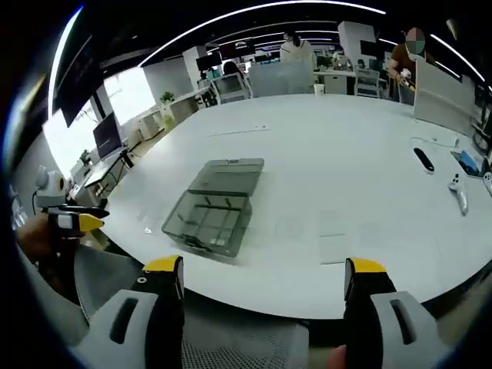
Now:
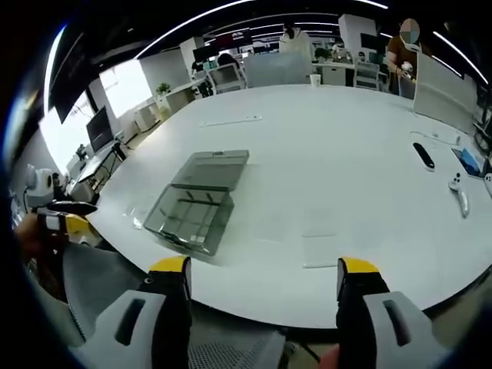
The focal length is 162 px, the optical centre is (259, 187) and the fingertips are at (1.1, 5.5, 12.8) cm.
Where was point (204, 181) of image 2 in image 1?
[222, 187]
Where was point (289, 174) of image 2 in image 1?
[302, 181]
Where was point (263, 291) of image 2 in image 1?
[283, 287]
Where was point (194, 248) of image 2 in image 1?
[215, 251]
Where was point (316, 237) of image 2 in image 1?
[330, 237]
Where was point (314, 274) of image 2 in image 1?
[330, 270]
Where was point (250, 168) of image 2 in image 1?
[266, 175]
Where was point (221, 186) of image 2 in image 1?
[239, 192]
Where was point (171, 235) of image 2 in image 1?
[193, 238]
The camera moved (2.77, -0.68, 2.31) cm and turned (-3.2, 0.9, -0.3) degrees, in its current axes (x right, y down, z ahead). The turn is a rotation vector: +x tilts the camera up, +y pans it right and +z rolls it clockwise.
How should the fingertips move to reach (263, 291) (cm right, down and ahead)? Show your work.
Match in image 1: (283, 287)
Lens distortion: too large to triangulate
Estimated depth ≈ 19.3 cm
Right of the camera ≈ 0.6 cm
Down from the camera ≈ 14.7 cm
From the fingertips = (right, down, depth) - fingertips = (0.6, 14.7, 19.3) - (1.1, 5.5, 12.8) = (-0.5, 9.2, 6.5) cm
Is that point where the fingertips would close? no
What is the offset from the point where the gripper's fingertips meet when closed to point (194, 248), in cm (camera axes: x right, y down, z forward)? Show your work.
Match in image 1: (215, 251)
Lens distortion: too large to triangulate
Estimated depth ≈ 23.9 cm
Right of the camera ≈ -10.6 cm
Down from the camera ≈ 10.2 cm
From the fingertips = (right, down, depth) - fingertips = (-10.6, 10.2, 23.9) - (1.1, 5.5, 12.8) = (-11.7, 4.7, 11.1) cm
Is that point where the fingertips would close? no
